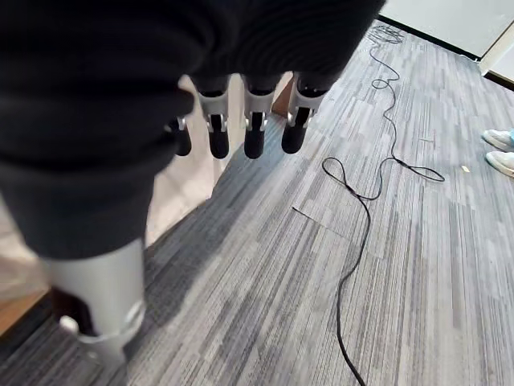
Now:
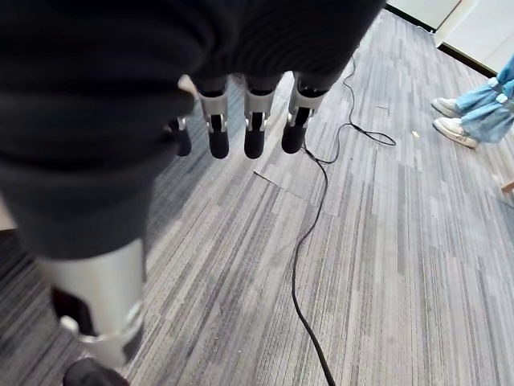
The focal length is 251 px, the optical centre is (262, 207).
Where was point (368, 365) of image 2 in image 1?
out of view
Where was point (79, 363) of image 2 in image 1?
out of view
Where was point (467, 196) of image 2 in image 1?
out of view
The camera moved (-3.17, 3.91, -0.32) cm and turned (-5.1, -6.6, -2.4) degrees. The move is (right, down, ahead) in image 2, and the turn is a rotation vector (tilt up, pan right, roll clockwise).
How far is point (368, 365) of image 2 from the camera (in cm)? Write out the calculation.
Same point in image 1: out of view, so can't triangulate
Estimated depth ≈ 48.2 cm
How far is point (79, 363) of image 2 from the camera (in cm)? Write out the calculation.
Same point in image 1: out of view, so can't triangulate
Estimated depth ≈ 64.8 cm
